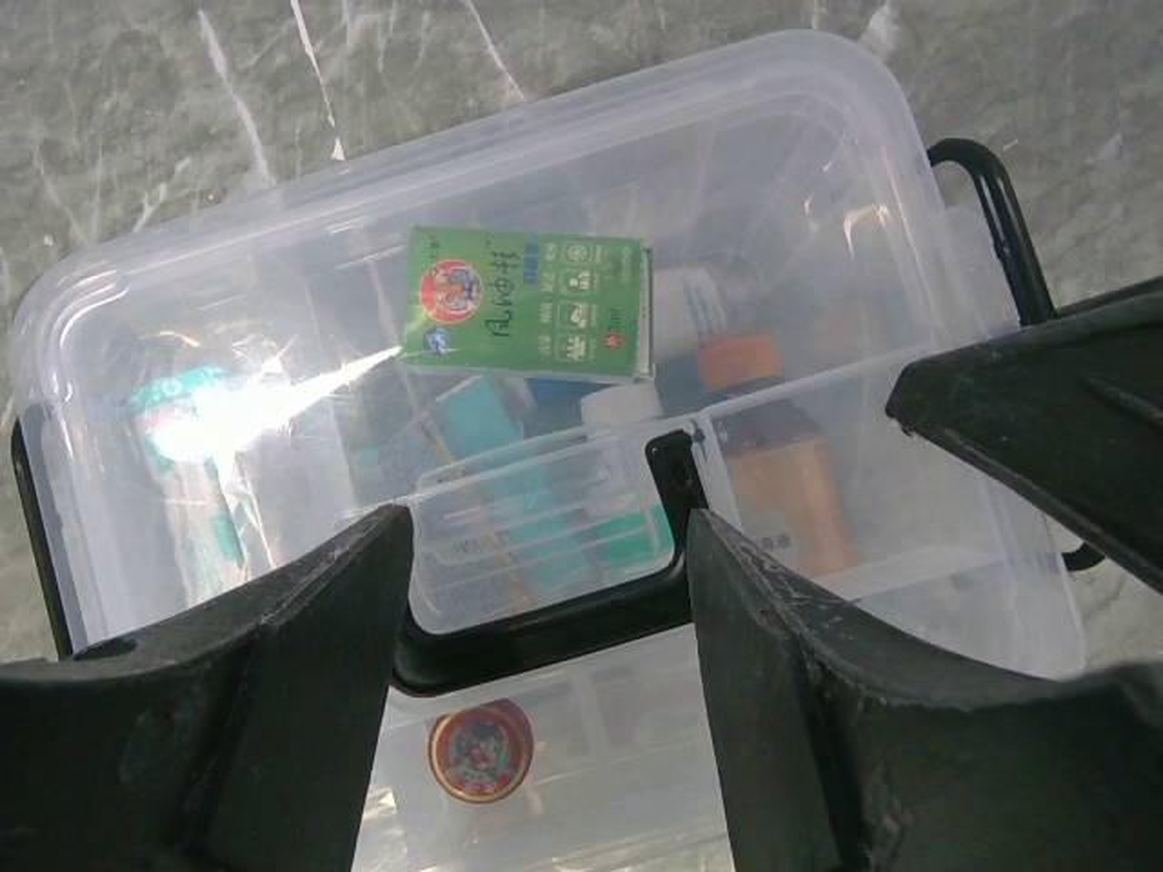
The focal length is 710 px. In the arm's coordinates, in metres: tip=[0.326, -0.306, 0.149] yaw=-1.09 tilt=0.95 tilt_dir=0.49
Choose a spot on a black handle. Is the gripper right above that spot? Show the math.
Black handle: at (546, 640)
Spot straight below the gripper: (586, 529)
Offset right in the image ≈ -0.009 m
Offset up in the image ≈ -0.024 m
Image right, in the arm's axes = (cos(yaw), sin(yaw)) = (cos(-1.09), sin(-1.09)) = (0.462, -0.887)
Image up, in the arm's axes = (-sin(yaw), cos(yaw)) = (0.887, 0.462)
Move = offset right · image right + offset up · image up = -0.009 · (0.462, -0.887) + (-0.024) · (0.887, 0.462) = (-0.025, -0.003) m
Target = tip + move = (0.326, -0.306) + (-0.025, -0.003) = (0.301, -0.309) m
Length of the move = √((-0.025)² + (-0.003)²) = 0.025 m
Lined up (within 0.02 m)? 0.025 ≥ 0.02, so no
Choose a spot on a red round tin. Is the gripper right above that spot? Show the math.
Red round tin: at (480, 751)
Spot straight below the gripper: (586, 529)
Offset right in the image ≈ -0.025 m
Offset up in the image ≈ -0.052 m
Image right, in the arm's axes = (cos(yaw), sin(yaw)) = (cos(-1.09), sin(-1.09)) = (0.462, -0.887)
Image up, in the arm's axes = (-sin(yaw), cos(yaw)) = (0.887, 0.462)
Move = offset right · image right + offset up · image up = -0.025 · (0.462, -0.887) + (-0.052) · (0.887, 0.462) = (-0.058, -0.002) m
Target = tip + move = (0.326, -0.306) + (-0.058, -0.002) = (0.268, -0.308) m
Length of the move = √((-0.058)² + (-0.002)²) = 0.058 m
Lined up (within 0.02 m)? 0.058 ≥ 0.02, so no
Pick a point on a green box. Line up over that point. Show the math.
Green box: at (527, 329)
Spot straight below the gripper: (586, 529)
Offset right in the image ≈ -0.014 m
Offset up in the image ≈ 0.045 m
Image right, in the arm's axes = (cos(yaw), sin(yaw)) = (cos(-1.09), sin(-1.09)) = (0.462, -0.887)
Image up, in the arm's axes = (-sin(yaw), cos(yaw)) = (0.887, 0.462)
Move = offset right · image right + offset up · image up = -0.014 · (0.462, -0.887) + 0.045 · (0.887, 0.462) = (0.033, 0.033) m
Target = tip + move = (0.326, -0.306) + (0.033, 0.033) = (0.359, -0.273) m
Length of the move = √(0.033² + 0.033²) = 0.047 m
Already lined up (within 0.02 m)? 0.047 ≥ 0.02, so no
